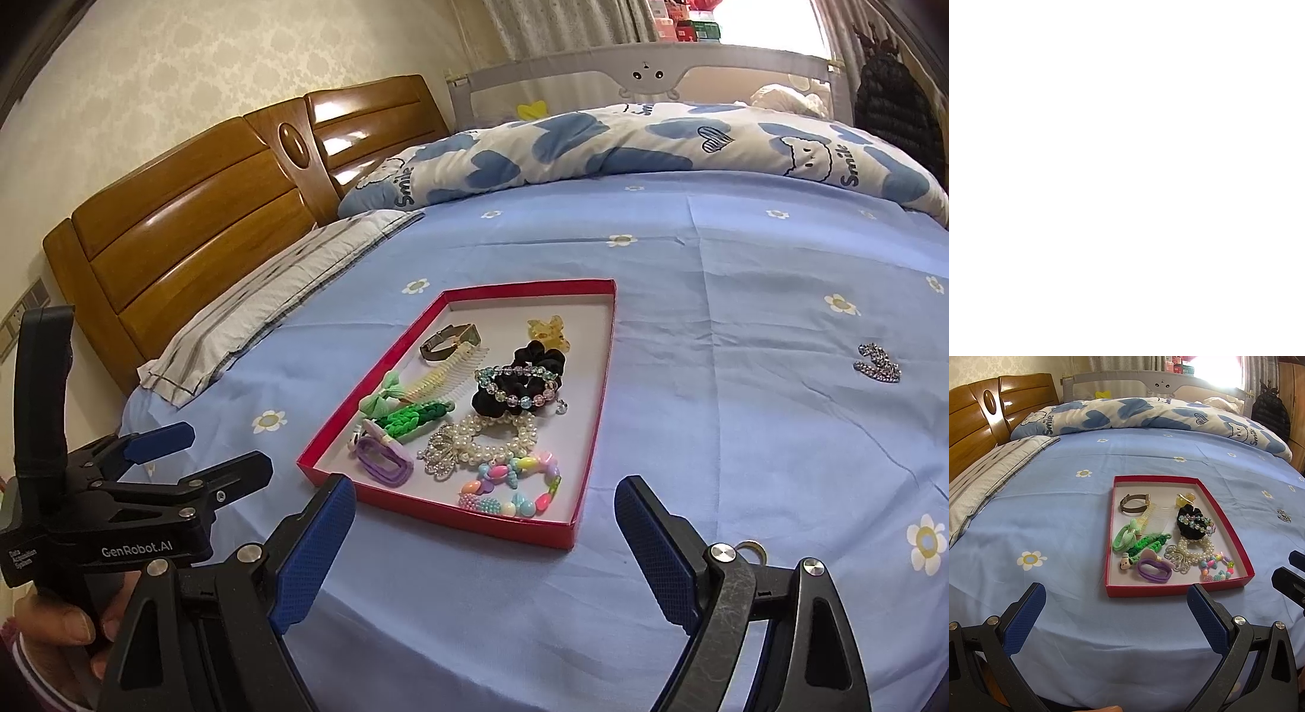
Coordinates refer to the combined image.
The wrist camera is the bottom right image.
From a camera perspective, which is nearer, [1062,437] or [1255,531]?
[1255,531]

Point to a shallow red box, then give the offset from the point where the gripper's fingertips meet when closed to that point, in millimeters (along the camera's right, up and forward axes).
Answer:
(1179, 590), offset (73, -32, 62)

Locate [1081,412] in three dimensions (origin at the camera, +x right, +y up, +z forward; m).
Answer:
(-0.242, 0.677, 0.737)

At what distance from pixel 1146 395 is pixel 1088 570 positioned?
5.520 feet

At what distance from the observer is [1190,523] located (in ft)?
0.81

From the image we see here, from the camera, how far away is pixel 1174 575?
0.23 meters

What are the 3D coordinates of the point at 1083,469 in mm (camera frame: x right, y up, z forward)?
(-127, 193, 465)

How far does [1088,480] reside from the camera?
421 millimetres

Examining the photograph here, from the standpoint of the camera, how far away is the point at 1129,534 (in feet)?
0.78

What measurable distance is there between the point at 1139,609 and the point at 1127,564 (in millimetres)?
62

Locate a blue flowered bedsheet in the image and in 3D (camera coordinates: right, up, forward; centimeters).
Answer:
(1059, 509), at (-14.2, 5.2, 33.3)

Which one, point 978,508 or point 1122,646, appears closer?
point 1122,646

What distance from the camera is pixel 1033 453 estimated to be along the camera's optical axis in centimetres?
57.7

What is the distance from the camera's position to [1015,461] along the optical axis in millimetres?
495

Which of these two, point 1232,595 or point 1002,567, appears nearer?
point 1232,595

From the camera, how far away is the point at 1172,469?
18.32 inches

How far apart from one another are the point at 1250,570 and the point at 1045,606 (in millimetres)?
290

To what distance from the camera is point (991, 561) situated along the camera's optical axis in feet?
0.75

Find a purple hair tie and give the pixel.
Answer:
(1154, 572)

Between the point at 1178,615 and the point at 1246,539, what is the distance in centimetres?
21.6

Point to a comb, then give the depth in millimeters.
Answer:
[1157,520], 309 millimeters
